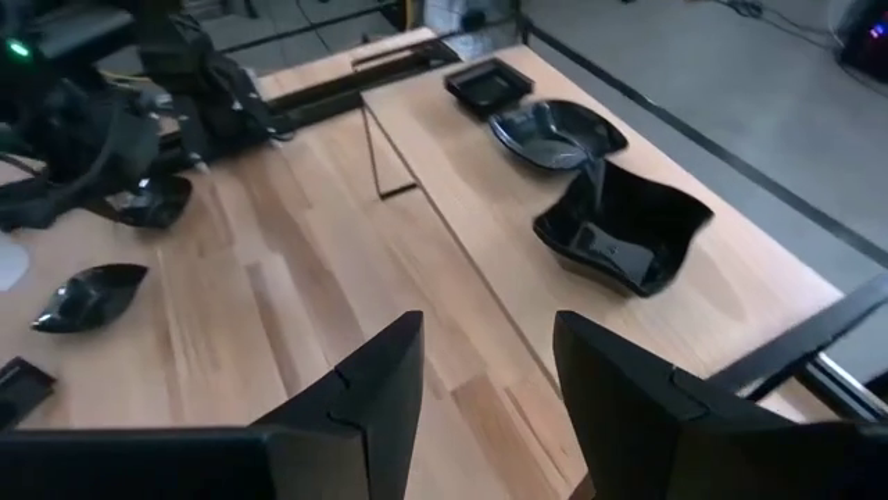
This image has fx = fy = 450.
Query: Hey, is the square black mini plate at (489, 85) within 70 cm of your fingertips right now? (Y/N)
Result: Y.
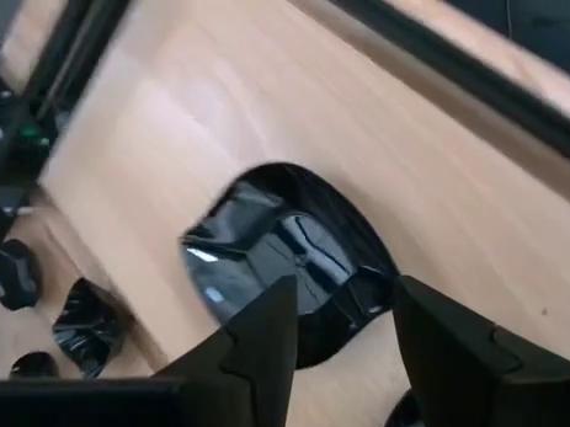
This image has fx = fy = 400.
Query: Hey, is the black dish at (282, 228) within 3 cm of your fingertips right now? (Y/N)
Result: N.
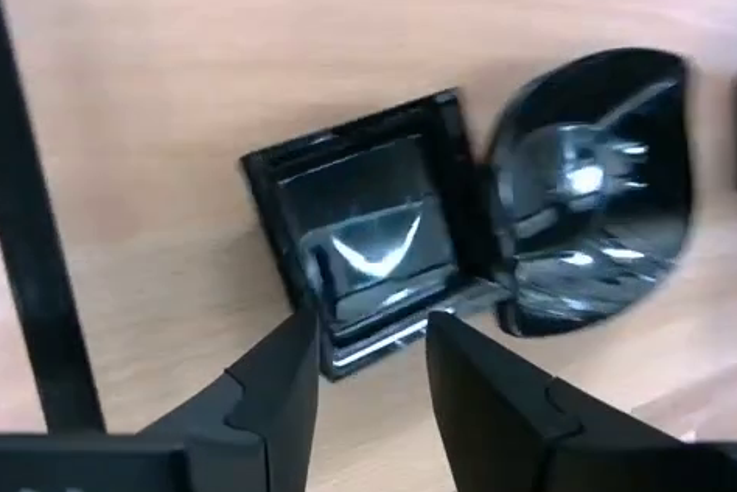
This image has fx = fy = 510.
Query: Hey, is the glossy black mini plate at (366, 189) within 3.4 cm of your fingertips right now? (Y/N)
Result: N.
